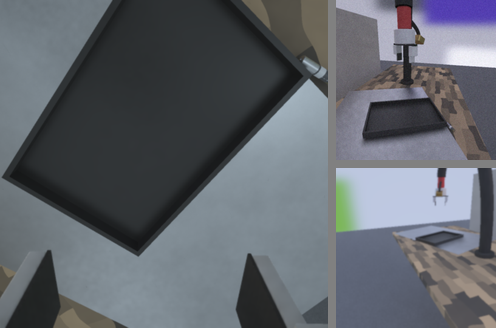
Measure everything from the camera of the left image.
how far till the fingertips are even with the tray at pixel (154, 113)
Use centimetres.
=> 22.2
